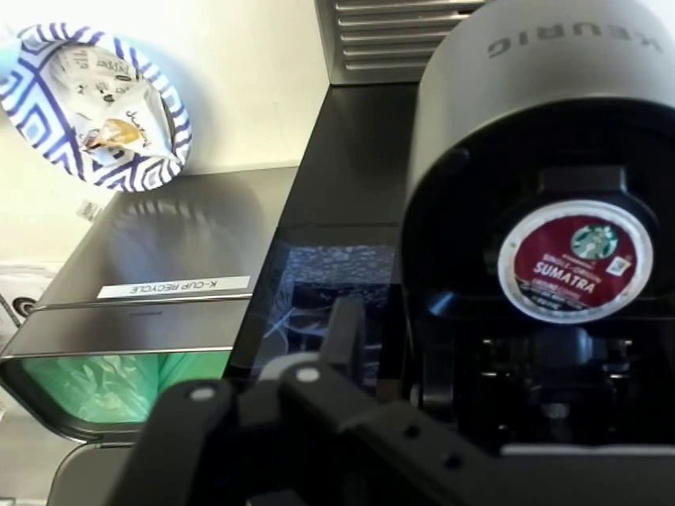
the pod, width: 0.051 m
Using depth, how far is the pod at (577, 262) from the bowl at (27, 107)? 0.490 m
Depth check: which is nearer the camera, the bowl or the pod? the pod
